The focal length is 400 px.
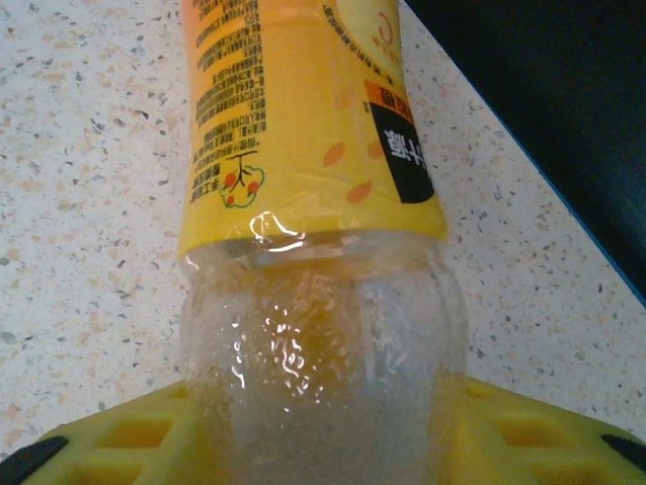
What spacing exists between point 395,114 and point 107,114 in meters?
0.094

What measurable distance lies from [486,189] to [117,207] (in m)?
0.130

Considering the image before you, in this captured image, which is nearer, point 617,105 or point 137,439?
point 137,439

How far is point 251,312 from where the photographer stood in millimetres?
66

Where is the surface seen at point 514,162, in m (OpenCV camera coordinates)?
(0.078, -0.033, 0.161)

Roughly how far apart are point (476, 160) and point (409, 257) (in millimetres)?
103

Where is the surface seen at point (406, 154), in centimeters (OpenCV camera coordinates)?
(1.7, -1.8, 8.0)

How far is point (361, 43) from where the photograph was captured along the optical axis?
8.2 centimetres

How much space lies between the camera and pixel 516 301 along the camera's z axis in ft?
0.471

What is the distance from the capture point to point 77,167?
0.118 meters

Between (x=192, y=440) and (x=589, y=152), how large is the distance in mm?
175

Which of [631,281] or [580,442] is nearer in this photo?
[580,442]

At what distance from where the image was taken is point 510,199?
0.155 m

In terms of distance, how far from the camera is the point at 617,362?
0.148 m

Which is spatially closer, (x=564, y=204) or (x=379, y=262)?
(x=379, y=262)

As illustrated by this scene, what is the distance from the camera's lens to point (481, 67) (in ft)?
0.567

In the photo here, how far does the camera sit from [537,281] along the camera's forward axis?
0.148 meters

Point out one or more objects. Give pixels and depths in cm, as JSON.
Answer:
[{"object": "bottle", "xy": [302, 122], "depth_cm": 7.3}]
